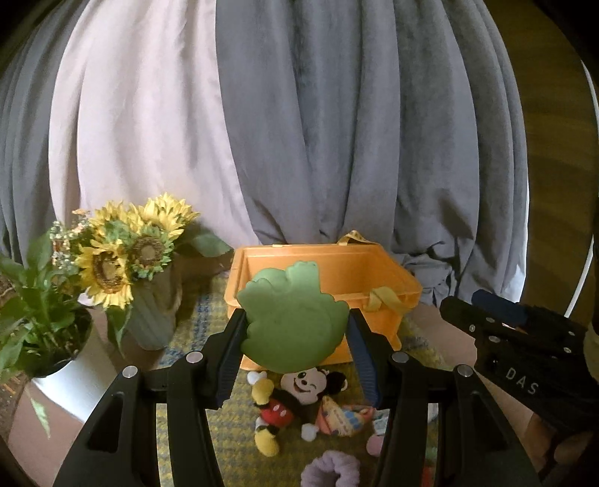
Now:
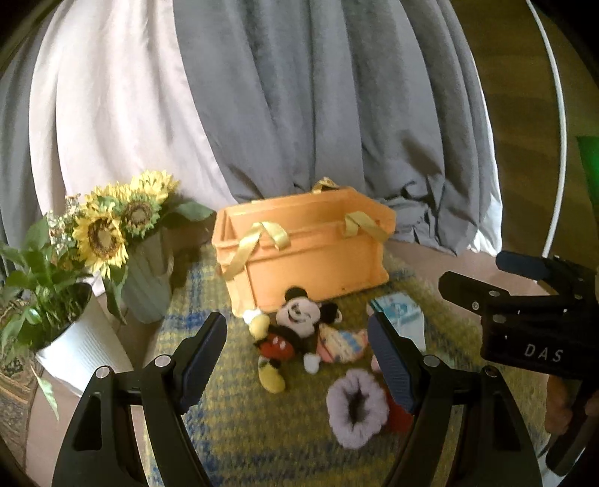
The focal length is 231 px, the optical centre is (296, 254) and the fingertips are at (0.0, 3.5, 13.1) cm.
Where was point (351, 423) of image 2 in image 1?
out of view
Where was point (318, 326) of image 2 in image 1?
[321, 397]
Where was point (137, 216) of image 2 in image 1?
[147, 253]
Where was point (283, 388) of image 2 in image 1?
[276, 453]
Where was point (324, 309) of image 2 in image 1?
[331, 377]
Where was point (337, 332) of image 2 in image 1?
[340, 409]
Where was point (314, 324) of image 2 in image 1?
[318, 394]
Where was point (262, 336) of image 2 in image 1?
[263, 402]
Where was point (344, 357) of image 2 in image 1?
[342, 432]
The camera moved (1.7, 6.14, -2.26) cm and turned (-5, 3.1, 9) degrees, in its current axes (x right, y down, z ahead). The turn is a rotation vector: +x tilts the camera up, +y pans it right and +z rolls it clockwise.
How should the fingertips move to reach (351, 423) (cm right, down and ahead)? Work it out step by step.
In image 1: out of view, so can't triangulate
Estimated depth ≈ 16.3 cm
Right of the camera ≈ 4.9 cm
Down from the camera ≈ 15.2 cm
Offset = (right, down, depth) − fingertips = (4.9, 15.2, 16.3) − (0.0, 3.5, 13.1) = (4.9, 11.7, 3.2) cm
If I closed now, would that point be between the fingertips? no
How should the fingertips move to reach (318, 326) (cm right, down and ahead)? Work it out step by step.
In image 1: (321, 397)
Lens distortion: too large to triangulate
Estimated depth ≈ 30.6 cm
Right of the camera ≈ 2.9 cm
Down from the camera ≈ 9.8 cm
Offset = (right, down, depth) − fingertips = (2.9, 9.8, 30.6) − (0.0, 3.5, 13.1) = (2.9, 6.3, 17.5) cm
If I closed now, would that point be between the fingertips? no
